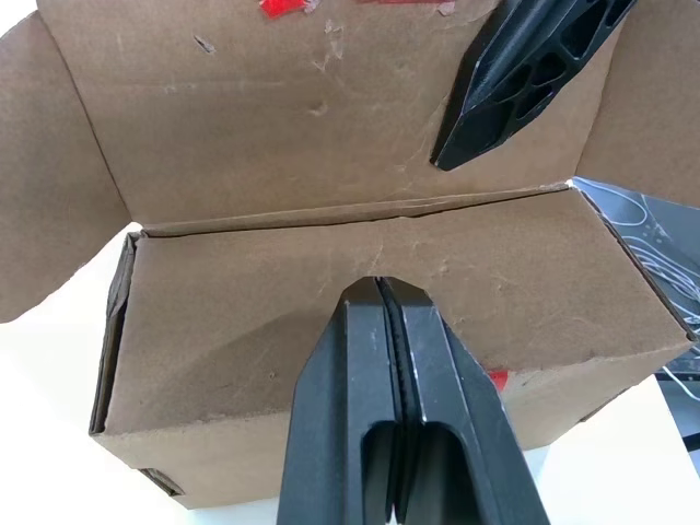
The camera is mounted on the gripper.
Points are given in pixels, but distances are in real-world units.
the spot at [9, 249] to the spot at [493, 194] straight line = 5 inches
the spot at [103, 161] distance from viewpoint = 4 inches
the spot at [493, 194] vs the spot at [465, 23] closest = The spot at [465, 23]
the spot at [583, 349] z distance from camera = 4 inches
